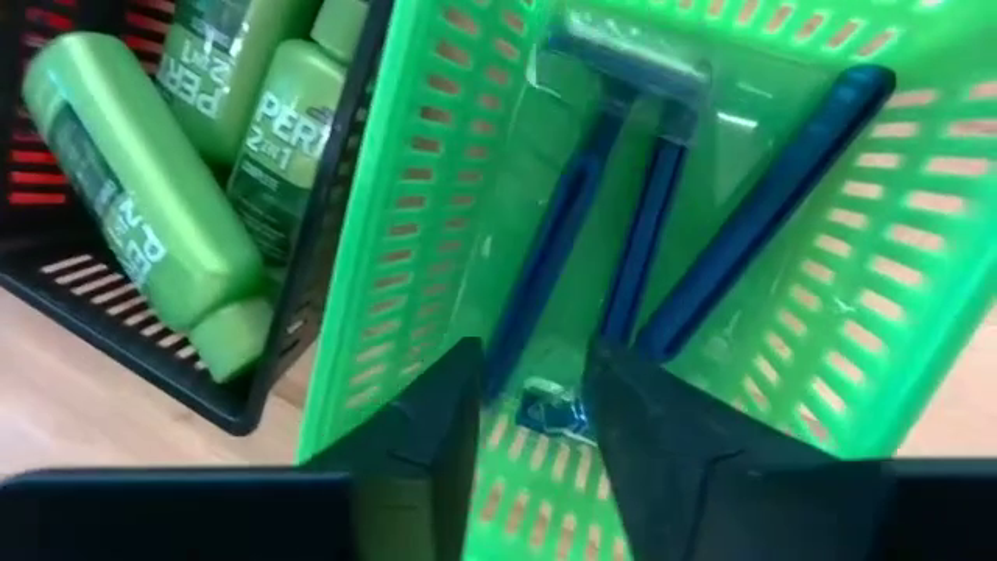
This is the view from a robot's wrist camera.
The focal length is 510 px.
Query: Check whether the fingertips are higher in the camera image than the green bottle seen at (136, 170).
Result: no
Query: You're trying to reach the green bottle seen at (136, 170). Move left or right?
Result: left
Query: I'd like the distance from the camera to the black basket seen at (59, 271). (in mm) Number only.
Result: 158
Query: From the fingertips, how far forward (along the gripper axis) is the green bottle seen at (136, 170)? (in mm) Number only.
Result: 34
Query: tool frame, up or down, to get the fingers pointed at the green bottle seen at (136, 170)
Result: up
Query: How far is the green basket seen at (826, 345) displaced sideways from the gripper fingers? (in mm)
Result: 63 right
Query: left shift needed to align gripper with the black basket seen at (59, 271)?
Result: yes
